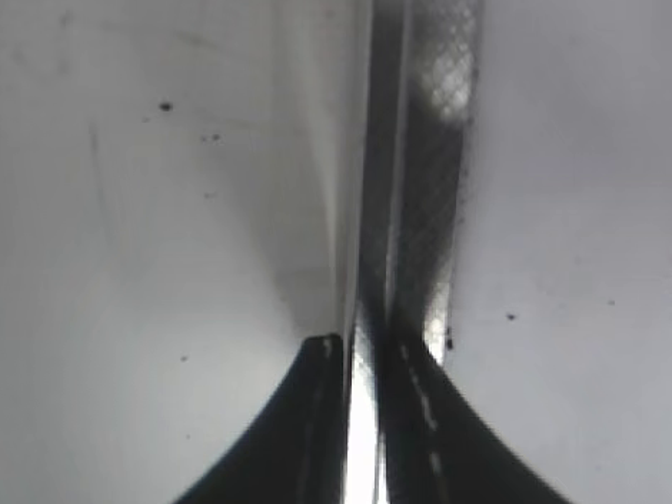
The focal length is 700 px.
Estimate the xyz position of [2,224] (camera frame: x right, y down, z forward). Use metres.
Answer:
(-0.051, -0.004, 0.109)

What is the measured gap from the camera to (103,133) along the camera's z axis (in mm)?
104

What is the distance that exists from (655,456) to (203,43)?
10.5 cm

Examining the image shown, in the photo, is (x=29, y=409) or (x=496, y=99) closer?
(x=496, y=99)

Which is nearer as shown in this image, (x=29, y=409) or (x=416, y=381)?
(x=416, y=381)

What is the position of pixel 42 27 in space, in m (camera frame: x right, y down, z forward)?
(-0.041, -0.031, 0.098)

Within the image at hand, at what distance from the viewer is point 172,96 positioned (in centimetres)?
10.2

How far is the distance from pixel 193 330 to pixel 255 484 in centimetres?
4.6

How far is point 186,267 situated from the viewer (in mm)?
113

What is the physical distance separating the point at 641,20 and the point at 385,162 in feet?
0.134

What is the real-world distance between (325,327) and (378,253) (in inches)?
0.68

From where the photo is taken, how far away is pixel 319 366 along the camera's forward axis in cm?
10.4

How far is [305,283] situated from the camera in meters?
0.115

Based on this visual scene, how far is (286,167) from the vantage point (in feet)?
0.350

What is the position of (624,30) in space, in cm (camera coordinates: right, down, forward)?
(4.0, -3.1, 9.7)

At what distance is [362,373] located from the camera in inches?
4.70

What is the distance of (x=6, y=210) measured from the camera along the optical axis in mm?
108

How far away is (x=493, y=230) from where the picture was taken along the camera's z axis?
109 mm

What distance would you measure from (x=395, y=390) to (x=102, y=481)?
6.2cm

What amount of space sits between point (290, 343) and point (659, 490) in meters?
0.073
